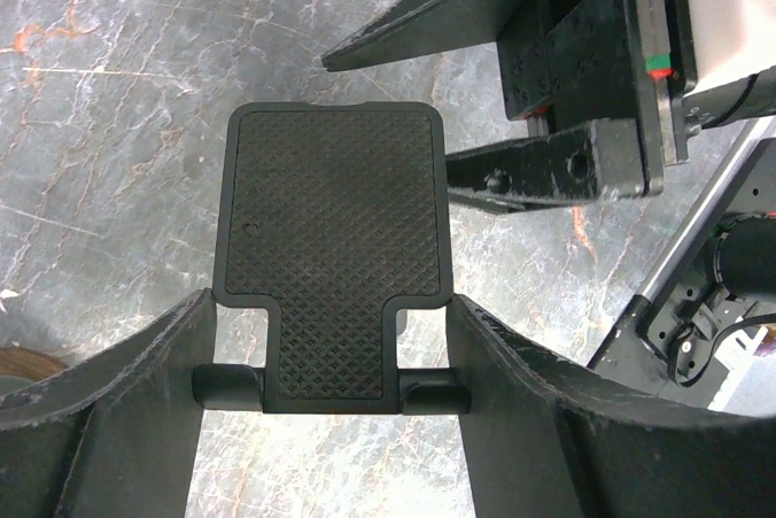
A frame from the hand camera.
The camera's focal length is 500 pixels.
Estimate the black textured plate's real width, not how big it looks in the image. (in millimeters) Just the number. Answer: 67
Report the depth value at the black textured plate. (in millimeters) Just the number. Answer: 142
